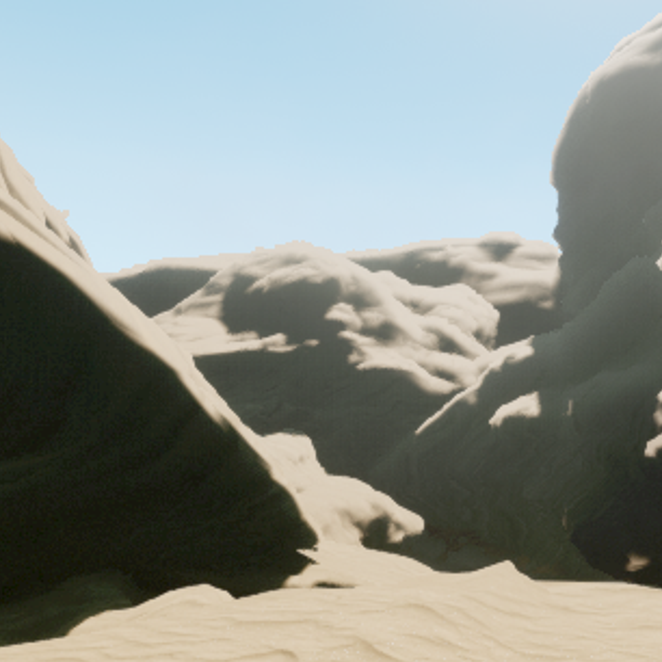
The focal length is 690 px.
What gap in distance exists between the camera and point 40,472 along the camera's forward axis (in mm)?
12627

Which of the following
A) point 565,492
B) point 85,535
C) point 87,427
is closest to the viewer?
point 87,427

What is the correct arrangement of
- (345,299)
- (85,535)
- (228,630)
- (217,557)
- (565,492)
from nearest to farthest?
(228,630) < (85,535) < (217,557) < (565,492) < (345,299)

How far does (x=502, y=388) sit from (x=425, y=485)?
11.1 m

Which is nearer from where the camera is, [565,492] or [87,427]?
[87,427]

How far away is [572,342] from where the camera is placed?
56269mm

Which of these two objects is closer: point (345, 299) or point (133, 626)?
point (133, 626)

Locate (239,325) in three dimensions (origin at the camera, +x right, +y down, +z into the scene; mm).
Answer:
(-7496, -362, 62690)

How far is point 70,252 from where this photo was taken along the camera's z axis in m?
11.9

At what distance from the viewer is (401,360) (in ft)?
218

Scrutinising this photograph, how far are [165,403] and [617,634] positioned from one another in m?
9.36

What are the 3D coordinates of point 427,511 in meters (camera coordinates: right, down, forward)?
(9.06, 16.44, 61.60)

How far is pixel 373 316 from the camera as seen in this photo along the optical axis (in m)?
69.1

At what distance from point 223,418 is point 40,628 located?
4.39m

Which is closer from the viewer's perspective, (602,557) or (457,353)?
(602,557)

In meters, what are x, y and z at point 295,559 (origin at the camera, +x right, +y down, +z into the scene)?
(-0.71, 5.37, 16.36)

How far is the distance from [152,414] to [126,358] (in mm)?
1209

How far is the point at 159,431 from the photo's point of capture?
504 inches

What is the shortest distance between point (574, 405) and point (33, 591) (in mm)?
39711

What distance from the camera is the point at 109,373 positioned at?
1202 cm

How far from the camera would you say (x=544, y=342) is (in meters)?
63.1

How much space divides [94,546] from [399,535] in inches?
1354

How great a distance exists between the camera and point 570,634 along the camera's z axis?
15.3ft
